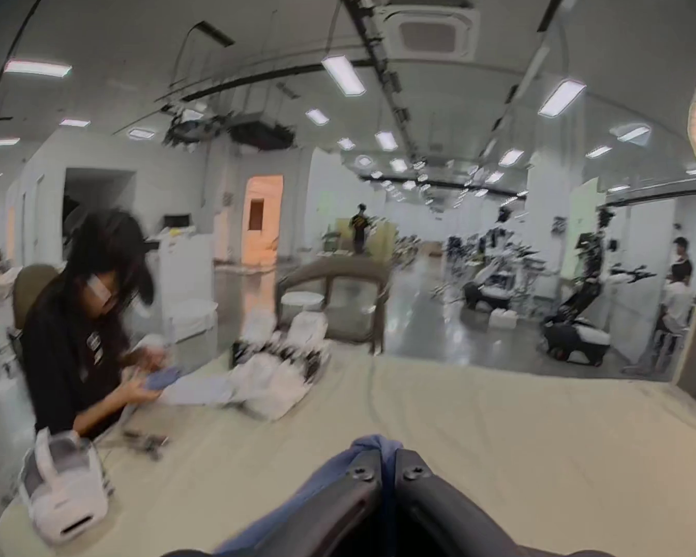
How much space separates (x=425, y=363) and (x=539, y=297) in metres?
4.98

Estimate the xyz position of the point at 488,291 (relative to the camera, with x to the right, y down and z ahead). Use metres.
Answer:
(1.916, 0.143, 3.716)

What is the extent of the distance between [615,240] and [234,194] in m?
7.84

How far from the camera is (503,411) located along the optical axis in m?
0.68

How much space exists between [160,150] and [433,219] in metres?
7.05

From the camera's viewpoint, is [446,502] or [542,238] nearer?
[446,502]

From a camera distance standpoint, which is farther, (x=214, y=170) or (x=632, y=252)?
(x=214, y=170)

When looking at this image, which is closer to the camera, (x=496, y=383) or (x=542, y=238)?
(x=496, y=383)

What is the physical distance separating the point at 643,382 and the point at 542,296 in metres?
4.62

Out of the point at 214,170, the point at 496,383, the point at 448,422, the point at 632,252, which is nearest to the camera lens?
the point at 448,422

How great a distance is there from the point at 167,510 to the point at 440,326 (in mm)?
3156

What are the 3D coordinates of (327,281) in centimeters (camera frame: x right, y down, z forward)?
(-12.9, 1.7, 187.4)

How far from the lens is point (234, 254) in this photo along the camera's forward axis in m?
7.41

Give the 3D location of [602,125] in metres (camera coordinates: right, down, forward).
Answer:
(5.543, -3.874, 4.454)

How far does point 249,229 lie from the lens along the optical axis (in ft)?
24.30

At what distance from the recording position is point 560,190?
4735mm

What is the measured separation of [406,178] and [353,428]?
7.74 meters

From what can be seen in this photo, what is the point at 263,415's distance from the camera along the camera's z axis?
0.64 m

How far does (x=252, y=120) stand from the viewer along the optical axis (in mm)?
5776

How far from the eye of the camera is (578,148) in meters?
4.44

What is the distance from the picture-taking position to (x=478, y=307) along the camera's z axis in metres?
3.82

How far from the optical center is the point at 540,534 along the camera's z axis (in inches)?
10.96

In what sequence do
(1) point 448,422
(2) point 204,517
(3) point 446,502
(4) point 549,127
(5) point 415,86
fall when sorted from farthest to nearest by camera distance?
(5) point 415,86 > (4) point 549,127 > (1) point 448,422 > (2) point 204,517 > (3) point 446,502
